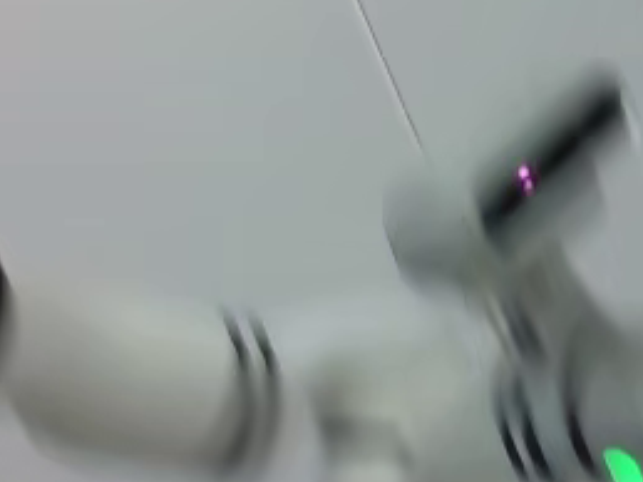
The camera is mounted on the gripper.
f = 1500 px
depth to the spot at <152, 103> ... 34.6 inches
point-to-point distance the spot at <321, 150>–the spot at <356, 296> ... 3.4 inches
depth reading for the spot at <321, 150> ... 34.5 inches
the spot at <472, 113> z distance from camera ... 34.5 inches
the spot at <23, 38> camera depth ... 34.6 inches
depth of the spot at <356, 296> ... 34.4 inches
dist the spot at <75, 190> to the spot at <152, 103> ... 2.6 inches
